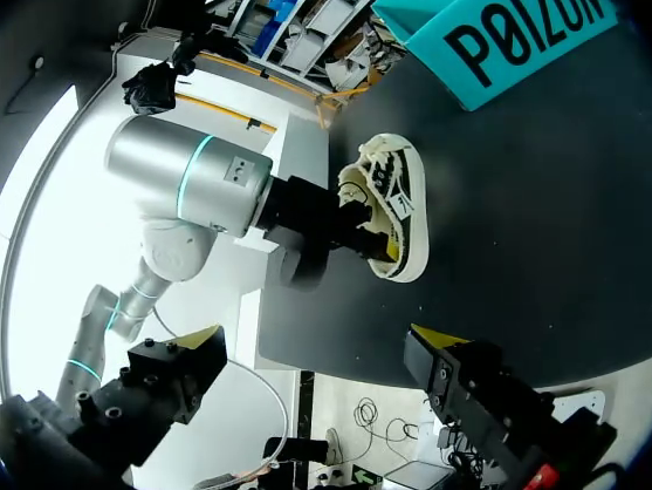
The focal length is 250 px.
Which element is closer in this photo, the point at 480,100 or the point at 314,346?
the point at 480,100

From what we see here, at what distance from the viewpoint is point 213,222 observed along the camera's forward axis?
229 millimetres

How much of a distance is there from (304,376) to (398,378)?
162.7 centimetres

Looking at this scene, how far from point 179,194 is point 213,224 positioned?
48mm

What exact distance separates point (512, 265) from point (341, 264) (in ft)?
1.080

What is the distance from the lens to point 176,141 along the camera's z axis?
0.194 m

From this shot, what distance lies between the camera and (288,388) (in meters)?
1.614

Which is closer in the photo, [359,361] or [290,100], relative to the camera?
[359,361]

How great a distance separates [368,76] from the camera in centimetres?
189.3

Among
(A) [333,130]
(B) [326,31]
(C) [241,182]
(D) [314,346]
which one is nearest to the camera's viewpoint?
(C) [241,182]

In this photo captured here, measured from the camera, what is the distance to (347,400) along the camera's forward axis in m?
1.347

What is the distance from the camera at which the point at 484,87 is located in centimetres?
24.1

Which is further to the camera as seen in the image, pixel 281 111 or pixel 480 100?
pixel 281 111

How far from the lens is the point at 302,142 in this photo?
627 millimetres

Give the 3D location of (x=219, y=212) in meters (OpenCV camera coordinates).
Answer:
(-0.103, -0.031, 0.222)

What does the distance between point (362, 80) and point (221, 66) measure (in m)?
1.385

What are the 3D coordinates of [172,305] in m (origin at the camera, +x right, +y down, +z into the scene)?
(-0.979, 0.390, 1.330)

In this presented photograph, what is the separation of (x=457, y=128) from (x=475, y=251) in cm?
19.4

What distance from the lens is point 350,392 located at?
1.346 meters

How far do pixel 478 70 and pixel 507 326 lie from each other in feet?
1.041

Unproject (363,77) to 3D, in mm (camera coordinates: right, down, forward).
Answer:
(386, -1653, 2028)

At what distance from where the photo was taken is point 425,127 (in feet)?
1.216

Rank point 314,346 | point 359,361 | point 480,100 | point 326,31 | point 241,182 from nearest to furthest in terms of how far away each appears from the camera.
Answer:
point 241,182, point 480,100, point 359,361, point 314,346, point 326,31
